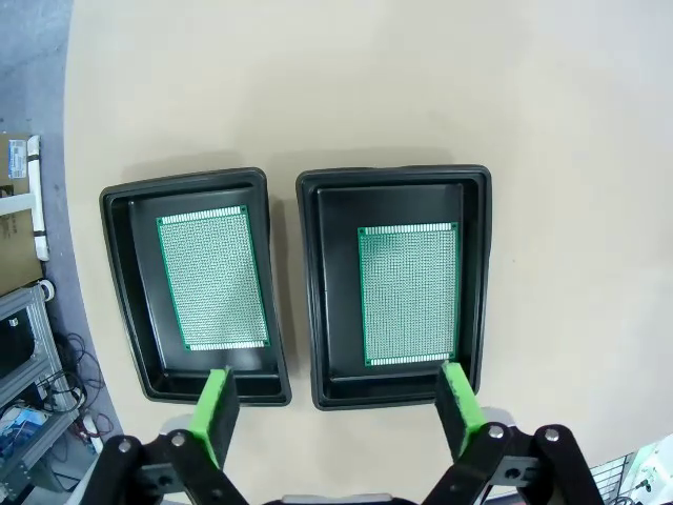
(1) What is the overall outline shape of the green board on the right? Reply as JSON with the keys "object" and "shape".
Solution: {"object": "right green board", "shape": "rectangle"}
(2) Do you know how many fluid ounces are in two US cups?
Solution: 16 US fluid ounces
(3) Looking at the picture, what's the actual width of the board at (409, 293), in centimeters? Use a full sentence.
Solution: For the board at (409, 293), the width is 8.1 centimeters.
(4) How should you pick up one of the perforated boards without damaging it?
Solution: Grip it gently by its edges and avoid bending it or scraping its surface.
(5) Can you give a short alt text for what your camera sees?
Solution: Two green perforated boards in black trays
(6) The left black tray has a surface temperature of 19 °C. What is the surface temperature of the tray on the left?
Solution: The left tray's surface temperature is 19 °C.
